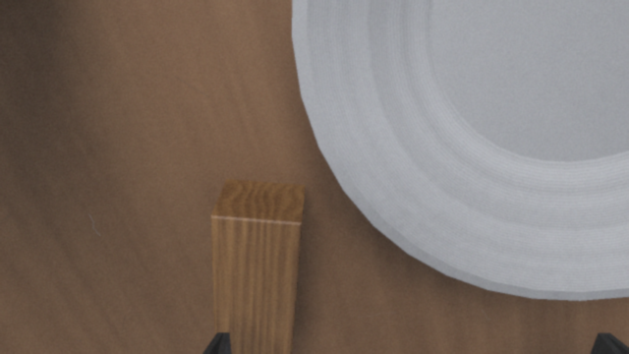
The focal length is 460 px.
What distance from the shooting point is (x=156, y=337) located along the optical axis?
0.548ft

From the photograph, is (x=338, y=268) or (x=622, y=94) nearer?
(x=622, y=94)

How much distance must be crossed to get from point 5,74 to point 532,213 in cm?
14.7

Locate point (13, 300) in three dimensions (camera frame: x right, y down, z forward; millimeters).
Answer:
(-106, 43, 160)

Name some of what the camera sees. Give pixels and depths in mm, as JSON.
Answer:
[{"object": "plate", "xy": [480, 133], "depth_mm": 122}, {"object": "block", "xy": [257, 264], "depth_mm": 123}]

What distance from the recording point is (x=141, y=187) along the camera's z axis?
0.452 feet

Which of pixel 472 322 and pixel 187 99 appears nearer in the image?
pixel 187 99

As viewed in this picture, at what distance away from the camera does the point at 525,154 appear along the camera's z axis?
125 mm

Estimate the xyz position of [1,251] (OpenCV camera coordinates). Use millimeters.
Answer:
(-103, 24, 150)

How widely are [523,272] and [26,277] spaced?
15.8cm

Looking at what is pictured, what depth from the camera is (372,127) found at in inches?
4.29

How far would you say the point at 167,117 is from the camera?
127 mm

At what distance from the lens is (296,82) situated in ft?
0.40

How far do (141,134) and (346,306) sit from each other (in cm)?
8.7

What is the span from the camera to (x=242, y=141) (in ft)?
0.43

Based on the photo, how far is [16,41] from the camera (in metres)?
0.12

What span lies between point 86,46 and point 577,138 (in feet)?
0.43

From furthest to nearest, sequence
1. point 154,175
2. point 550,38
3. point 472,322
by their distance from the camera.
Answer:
point 472,322
point 154,175
point 550,38
